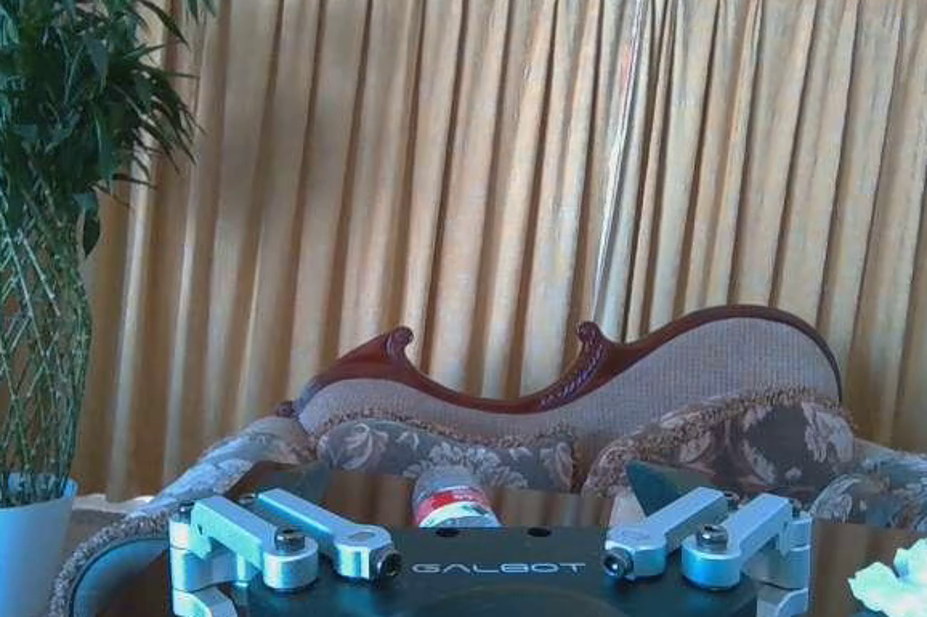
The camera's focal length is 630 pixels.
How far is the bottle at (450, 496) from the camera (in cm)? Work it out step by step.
True size ≈ 6.3 cm
Edge pixels: (412, 496), (485, 496)
Size in pixels = 485 - 412 = 73 px
Distance from the camera = focal length × true size / size in pixels = 630 × 6.3 / 73 = 54.4 cm
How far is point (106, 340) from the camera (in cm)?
237.4
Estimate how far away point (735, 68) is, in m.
2.427
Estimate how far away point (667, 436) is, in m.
1.655
